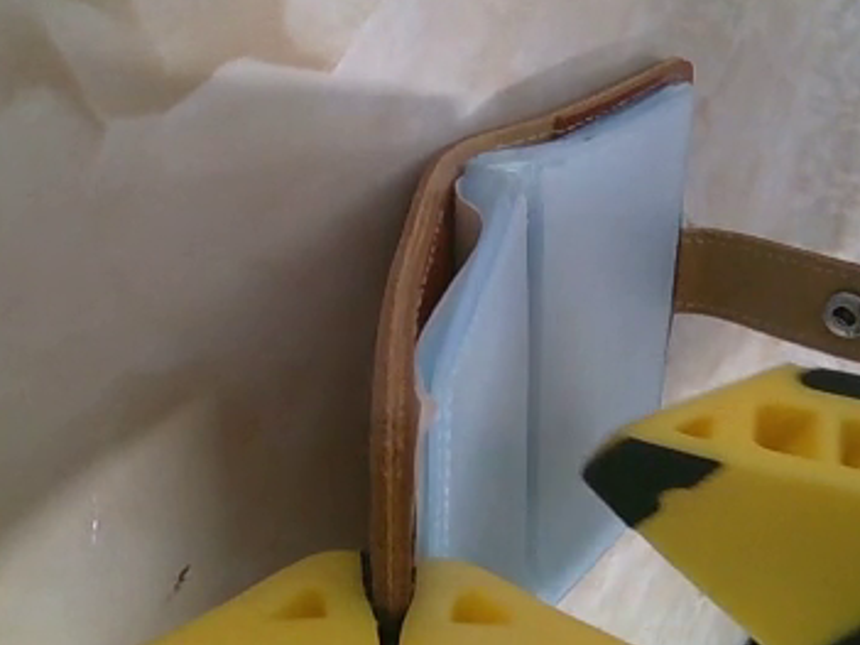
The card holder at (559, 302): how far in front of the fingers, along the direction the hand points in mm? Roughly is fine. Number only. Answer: 65
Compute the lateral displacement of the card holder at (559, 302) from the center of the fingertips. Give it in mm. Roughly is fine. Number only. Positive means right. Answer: 27
